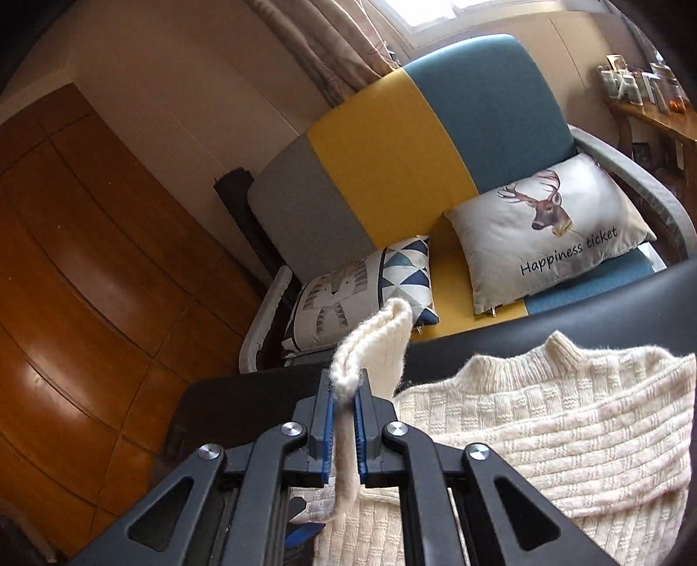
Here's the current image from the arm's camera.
**Question:** Give the 3D distance separating the black worktop seen at 566,314 and the cream sweater seen at 545,440. Report lengths in centimetres. Number only.
**Answer:** 18

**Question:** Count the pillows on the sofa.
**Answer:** Two pillows

**Question:** How far away from the viewer does the spot at 488,311 sit? Report lengths in centimetres. Number only.
**Answer:** 56

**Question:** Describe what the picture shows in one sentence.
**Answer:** A two-jawed gripper holds up part of a cream knitted sweater in a room with a grey, yellow and blue sofa and brown wood panelling.

**Question:** How far into the scene is the cream sweater seen at 545,440, counting from the camera? Report lengths in centimetres. Number only.
**Answer:** 18

**Question:** Am I right that the spot at 253,234 is closer to the camera than the black worktop seen at 566,314, or not?
**Answer:** no

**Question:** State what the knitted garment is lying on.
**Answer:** A black, smooth surface

